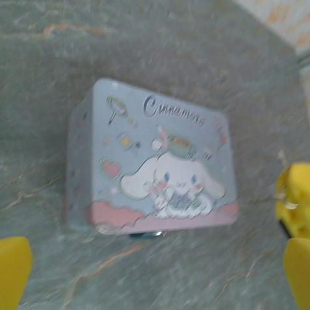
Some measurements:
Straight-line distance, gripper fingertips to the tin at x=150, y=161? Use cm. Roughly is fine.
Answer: 14 centimeters
